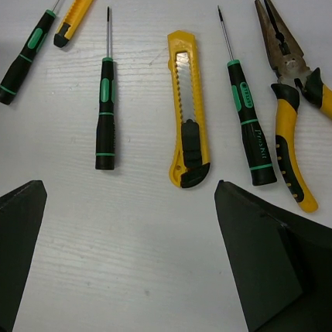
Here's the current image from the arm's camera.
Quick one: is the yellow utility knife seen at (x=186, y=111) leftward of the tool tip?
no
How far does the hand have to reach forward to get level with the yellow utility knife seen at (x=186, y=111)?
100 millimetres
